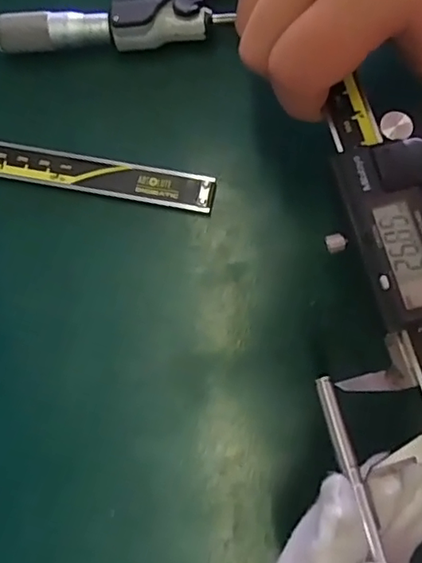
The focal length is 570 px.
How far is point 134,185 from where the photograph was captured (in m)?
0.256

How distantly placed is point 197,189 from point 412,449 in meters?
0.138

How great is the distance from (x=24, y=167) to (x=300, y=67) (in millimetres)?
143

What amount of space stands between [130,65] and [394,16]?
0.506 ft

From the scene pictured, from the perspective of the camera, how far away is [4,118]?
294mm

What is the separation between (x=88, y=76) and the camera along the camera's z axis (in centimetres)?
28.4

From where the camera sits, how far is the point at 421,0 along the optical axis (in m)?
0.162

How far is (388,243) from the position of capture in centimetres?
17.5

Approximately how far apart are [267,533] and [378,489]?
8.4 cm

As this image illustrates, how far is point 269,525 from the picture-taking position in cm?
23.8

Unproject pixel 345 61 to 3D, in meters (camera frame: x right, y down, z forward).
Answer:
(0.043, -0.070, 0.169)

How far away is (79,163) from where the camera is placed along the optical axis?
25.7cm

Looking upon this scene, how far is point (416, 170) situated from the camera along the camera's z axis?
176 millimetres

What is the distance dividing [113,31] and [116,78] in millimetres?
33

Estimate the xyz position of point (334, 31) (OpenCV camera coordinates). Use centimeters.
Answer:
(3.8, -7.7, 16.4)

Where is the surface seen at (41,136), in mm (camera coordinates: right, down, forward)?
(-88, -77, 298)

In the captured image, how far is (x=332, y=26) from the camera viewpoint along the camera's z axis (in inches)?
6.44
